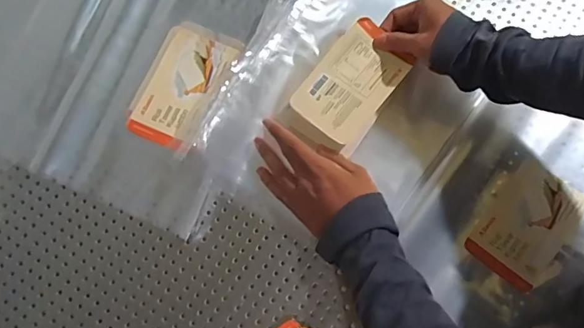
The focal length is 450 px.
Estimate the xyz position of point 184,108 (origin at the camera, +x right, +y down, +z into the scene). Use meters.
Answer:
(-0.122, -0.064, 0.539)

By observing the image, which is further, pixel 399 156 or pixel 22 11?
pixel 22 11

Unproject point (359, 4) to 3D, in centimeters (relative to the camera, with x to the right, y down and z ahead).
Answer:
(8.2, -19.1, 53.2)

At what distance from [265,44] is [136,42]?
0.535 ft

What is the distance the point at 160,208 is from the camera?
1.709 feet

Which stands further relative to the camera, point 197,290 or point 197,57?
point 197,57

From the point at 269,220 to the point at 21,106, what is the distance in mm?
315

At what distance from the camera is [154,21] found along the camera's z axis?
22.20 inches

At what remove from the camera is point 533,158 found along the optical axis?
1.575ft

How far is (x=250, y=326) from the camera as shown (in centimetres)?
48.0

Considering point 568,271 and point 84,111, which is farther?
point 84,111

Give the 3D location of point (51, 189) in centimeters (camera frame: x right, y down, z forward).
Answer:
(-26.6, 3.0, 53.5)

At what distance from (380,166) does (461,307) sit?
6.85 inches

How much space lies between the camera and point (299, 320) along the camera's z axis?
47.7 cm

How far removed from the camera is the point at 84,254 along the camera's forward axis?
20.39 inches

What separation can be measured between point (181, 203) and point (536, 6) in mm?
493

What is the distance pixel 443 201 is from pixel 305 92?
194 mm

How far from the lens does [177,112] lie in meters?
0.54

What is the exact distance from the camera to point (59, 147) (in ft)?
1.77

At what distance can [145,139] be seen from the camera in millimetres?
535

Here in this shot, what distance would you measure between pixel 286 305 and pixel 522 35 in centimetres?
36.4
